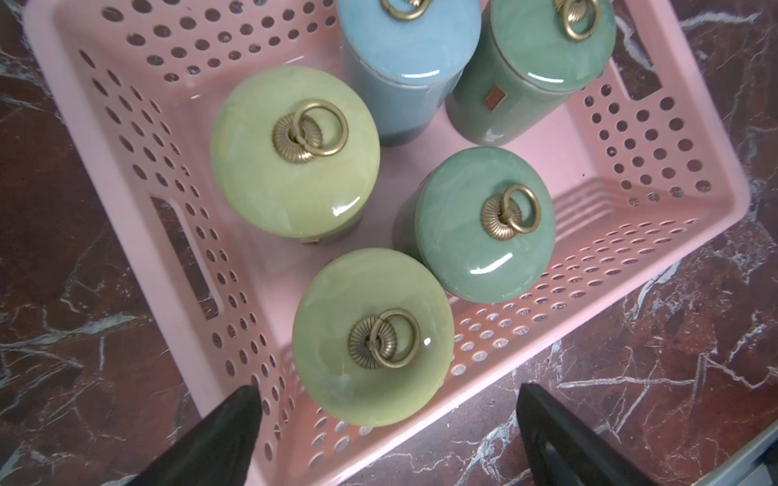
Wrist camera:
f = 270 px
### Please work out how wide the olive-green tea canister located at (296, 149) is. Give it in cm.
7.8 cm

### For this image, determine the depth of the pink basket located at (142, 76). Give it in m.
0.173 m

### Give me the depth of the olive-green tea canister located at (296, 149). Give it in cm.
12.0 cm

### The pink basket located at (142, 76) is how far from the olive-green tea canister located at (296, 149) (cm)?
14.0 cm

